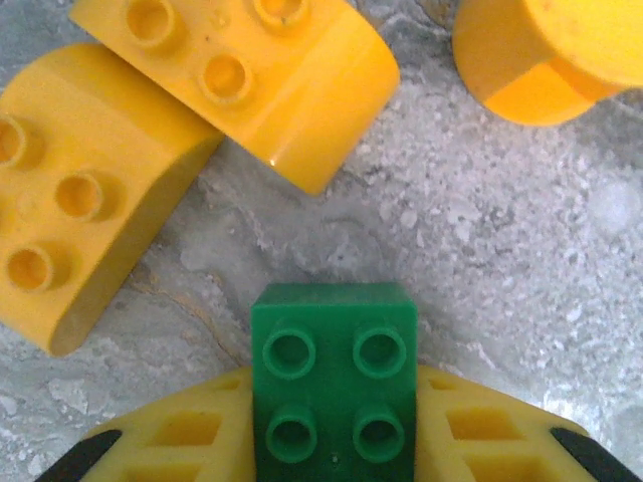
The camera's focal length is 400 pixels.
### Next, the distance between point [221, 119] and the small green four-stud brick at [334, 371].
Approx. 50 millimeters.

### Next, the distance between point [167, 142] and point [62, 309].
Approx. 38 millimeters.

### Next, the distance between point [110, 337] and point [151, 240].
Approx. 27 millimeters.

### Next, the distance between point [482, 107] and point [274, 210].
Approx. 53 millimeters.

